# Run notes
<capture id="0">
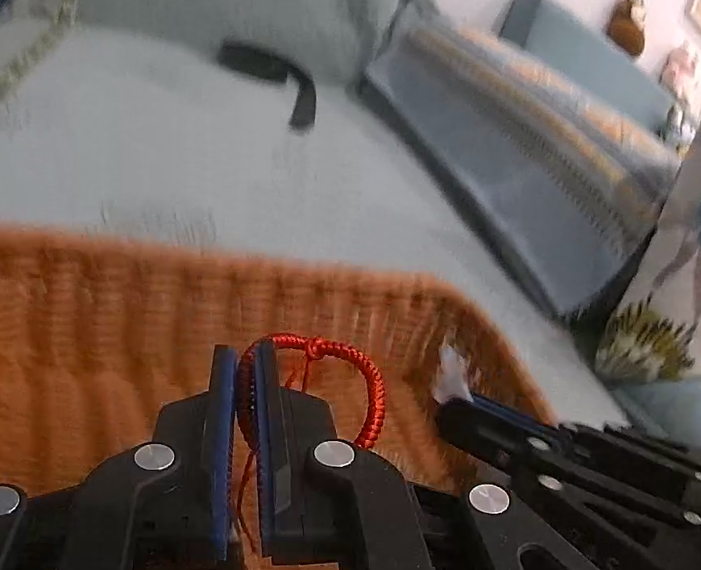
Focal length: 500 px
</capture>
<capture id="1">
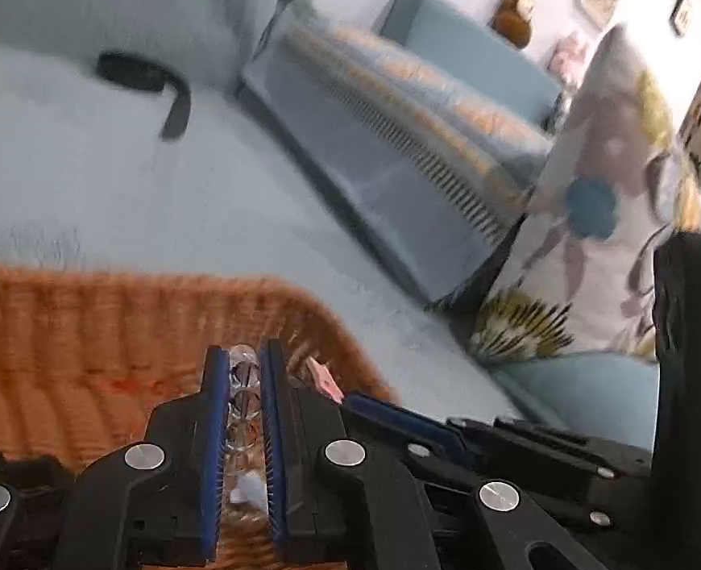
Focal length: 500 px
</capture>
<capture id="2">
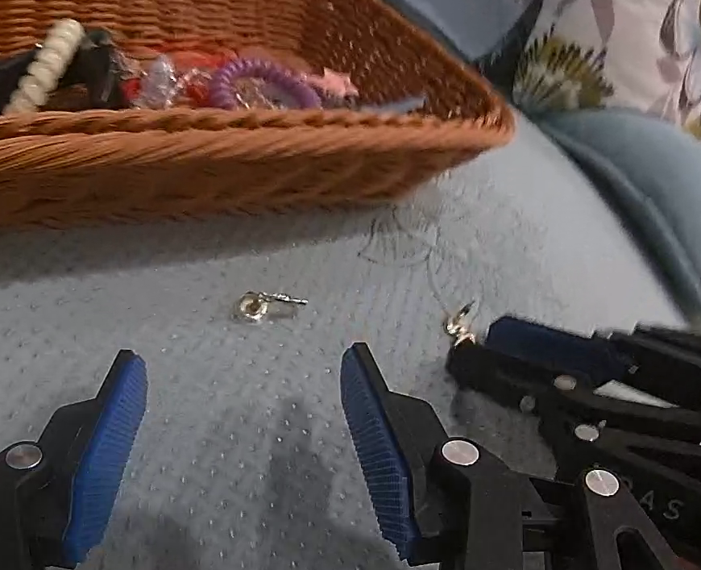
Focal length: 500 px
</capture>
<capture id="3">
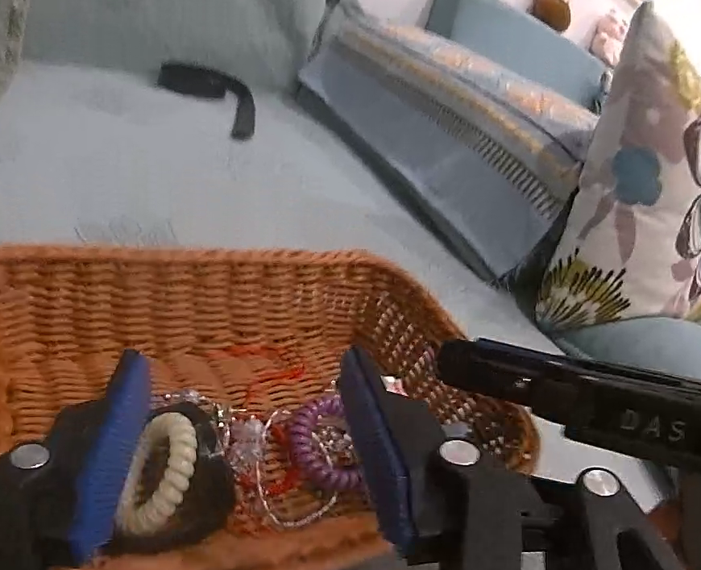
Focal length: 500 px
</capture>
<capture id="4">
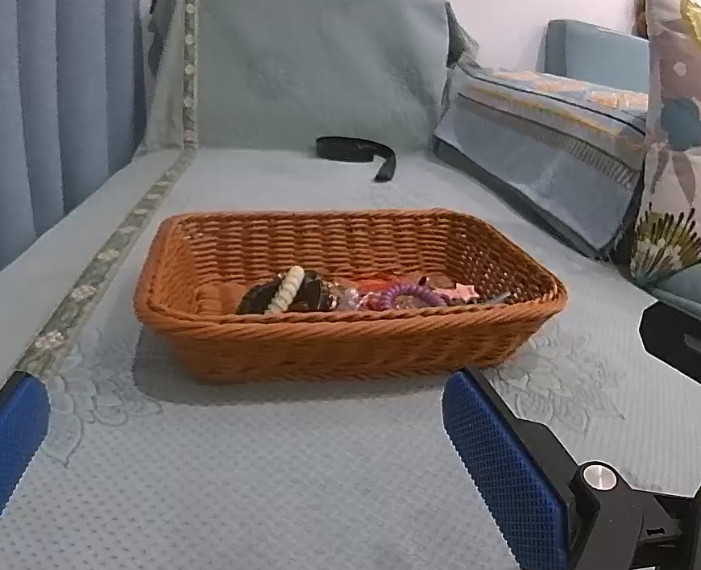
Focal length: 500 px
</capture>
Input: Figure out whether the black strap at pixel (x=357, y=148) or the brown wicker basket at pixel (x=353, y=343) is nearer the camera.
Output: the brown wicker basket
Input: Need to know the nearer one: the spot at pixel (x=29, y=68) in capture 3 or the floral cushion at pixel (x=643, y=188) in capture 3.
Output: the floral cushion at pixel (x=643, y=188) in capture 3
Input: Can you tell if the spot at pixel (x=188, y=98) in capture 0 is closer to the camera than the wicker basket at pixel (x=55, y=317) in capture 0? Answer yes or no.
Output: no
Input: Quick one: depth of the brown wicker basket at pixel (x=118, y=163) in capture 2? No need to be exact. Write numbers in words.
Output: eleven centimetres
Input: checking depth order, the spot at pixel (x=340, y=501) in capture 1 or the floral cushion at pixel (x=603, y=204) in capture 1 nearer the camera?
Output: the spot at pixel (x=340, y=501) in capture 1
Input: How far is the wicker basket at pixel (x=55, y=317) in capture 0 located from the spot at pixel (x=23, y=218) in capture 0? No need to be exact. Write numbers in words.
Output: thirteen centimetres
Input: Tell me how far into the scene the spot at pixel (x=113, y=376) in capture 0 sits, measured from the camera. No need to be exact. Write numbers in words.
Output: twenty-one centimetres
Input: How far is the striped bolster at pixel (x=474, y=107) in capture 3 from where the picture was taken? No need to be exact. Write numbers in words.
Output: sixty-nine centimetres
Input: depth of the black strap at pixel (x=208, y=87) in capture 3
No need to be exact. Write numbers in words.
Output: eighty-seven centimetres
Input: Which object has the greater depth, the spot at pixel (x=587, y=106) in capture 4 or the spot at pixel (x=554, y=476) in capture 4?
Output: the spot at pixel (x=587, y=106) in capture 4
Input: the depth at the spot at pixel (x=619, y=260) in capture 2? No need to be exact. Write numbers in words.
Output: thirty-three centimetres
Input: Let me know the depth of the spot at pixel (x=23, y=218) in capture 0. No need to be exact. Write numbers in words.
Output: twenty-seven centimetres
